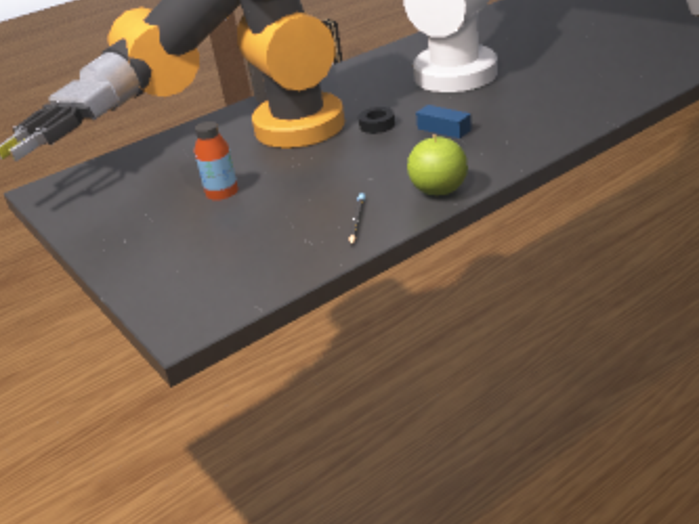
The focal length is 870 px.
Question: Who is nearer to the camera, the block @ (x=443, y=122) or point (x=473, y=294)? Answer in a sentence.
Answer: Between point (x=473, y=294) and the block @ (x=443, y=122), the nearer to the camera turns out to be the block @ (x=443, y=122).

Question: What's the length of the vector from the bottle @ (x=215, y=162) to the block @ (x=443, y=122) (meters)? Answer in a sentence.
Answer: Going straight from the bottle @ (x=215, y=162) to the block @ (x=443, y=122) covers 0.34 m.

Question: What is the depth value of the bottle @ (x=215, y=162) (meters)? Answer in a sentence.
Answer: Seen from the camera, the bottle @ (x=215, y=162) lies at a depth of 1.18 m.

